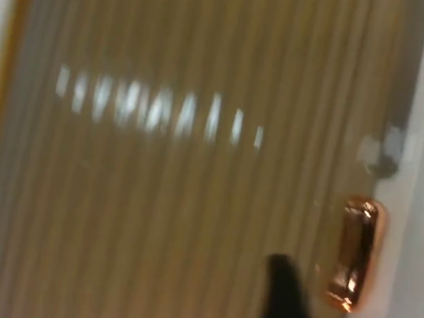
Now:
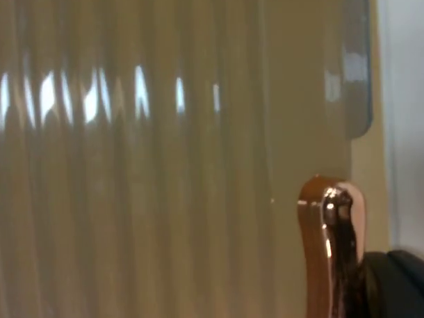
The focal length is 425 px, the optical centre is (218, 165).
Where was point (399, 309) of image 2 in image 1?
on the gripper
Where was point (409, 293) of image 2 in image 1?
on the gripper
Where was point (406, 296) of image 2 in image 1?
on the gripper
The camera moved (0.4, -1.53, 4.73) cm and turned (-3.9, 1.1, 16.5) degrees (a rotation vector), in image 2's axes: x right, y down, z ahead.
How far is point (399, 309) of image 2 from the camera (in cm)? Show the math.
Match in image 1: it moves with the camera, so can't triangulate
Depth by eye ≈ 8.9 cm
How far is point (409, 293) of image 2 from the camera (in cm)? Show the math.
Match in image 1: it moves with the camera, so can't triangulate
Depth by eye ≈ 9.4 cm
